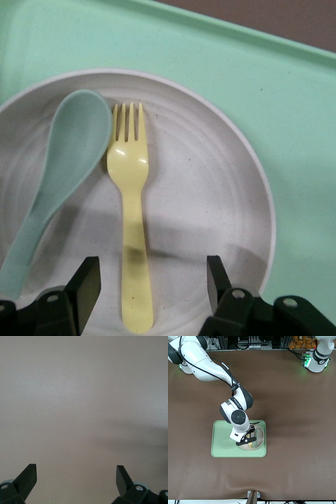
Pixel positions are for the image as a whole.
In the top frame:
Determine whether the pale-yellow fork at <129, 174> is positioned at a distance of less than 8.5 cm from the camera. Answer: No
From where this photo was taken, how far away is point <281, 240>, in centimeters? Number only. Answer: 19.0
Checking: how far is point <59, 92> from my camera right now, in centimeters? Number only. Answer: 16.4
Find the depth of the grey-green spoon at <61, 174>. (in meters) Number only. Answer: 0.172
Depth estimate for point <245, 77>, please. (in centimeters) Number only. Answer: 17.6
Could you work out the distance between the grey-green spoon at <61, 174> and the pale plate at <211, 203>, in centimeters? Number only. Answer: 10.0
